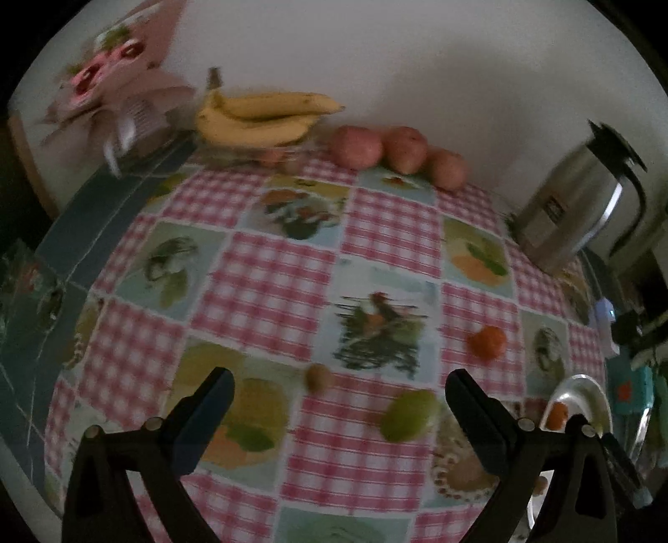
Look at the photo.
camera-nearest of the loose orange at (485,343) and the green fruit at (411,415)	The green fruit
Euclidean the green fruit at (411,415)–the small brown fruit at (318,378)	7.9 cm
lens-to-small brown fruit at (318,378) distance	19.4 cm
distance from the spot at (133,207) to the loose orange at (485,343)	49.0 cm
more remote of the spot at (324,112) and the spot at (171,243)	The spot at (324,112)
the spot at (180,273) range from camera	24.0 cm
